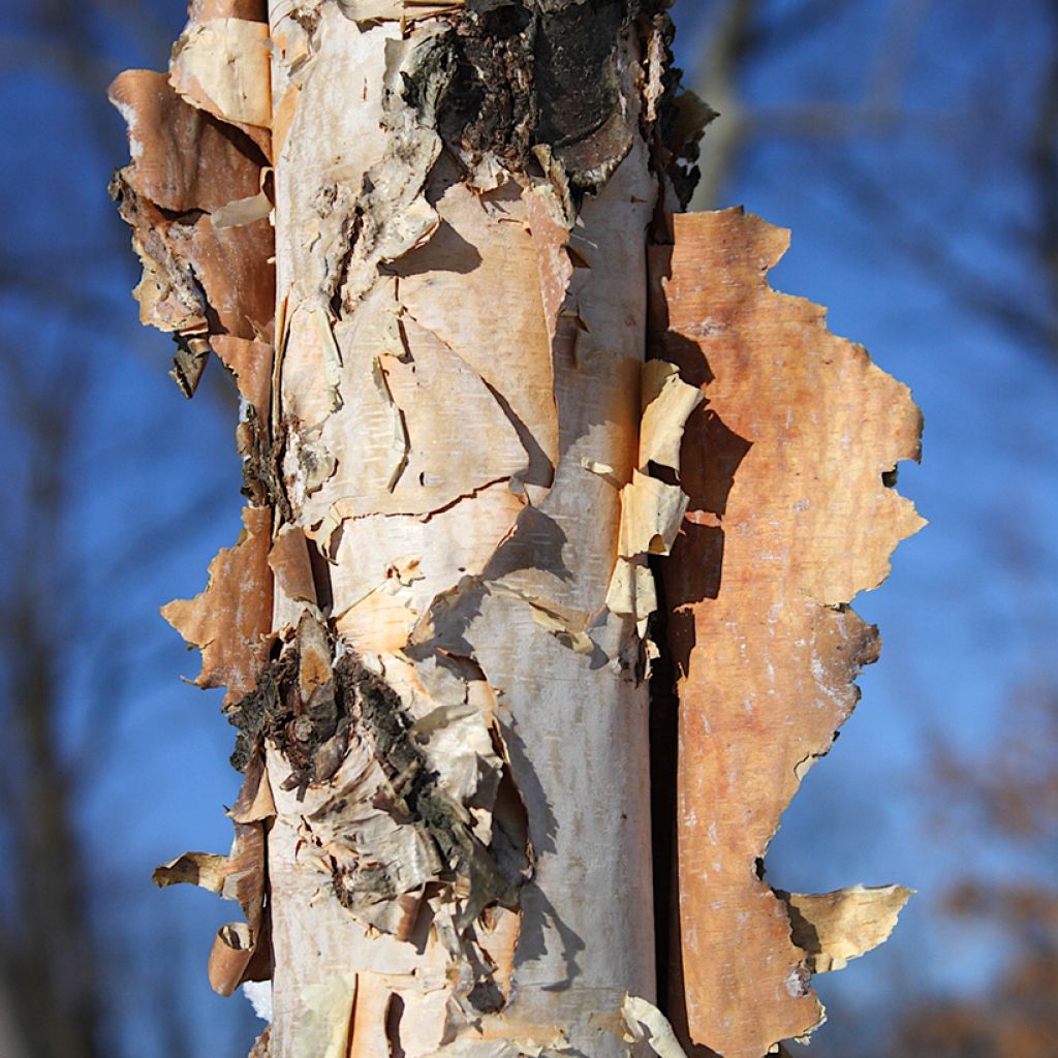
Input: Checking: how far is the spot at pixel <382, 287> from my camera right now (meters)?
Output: About 0.519 meters.
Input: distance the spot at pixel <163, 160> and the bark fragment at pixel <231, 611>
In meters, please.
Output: About 0.140 meters.
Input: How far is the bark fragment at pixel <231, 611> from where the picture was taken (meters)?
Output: About 0.565 meters.
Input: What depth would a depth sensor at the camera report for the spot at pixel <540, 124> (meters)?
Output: About 0.525 meters.
